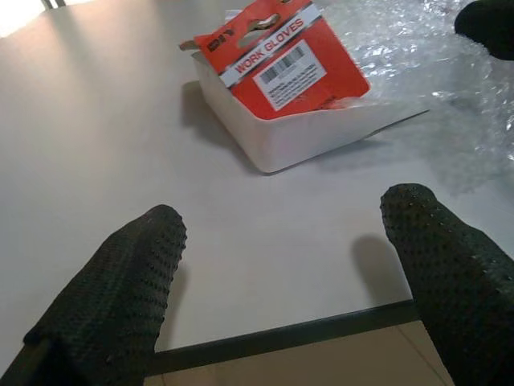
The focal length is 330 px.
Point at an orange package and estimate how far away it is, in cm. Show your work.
Pixel: (297, 68)
Endpoints: (234, 96), (331, 30)
Span in pixels = sqrt((331 - 234)**2 + (96 - 30)**2) = 117 px
Physical span ~ 5.1 cm
Distance from the camera = focal length * physical span / span in pixels = 330 * 5.1 / 117 = 14.4 cm
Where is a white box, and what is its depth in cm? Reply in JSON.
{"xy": [281, 142], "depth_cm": 14.1}
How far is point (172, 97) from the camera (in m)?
0.220
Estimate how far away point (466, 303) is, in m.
0.063
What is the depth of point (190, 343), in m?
0.101
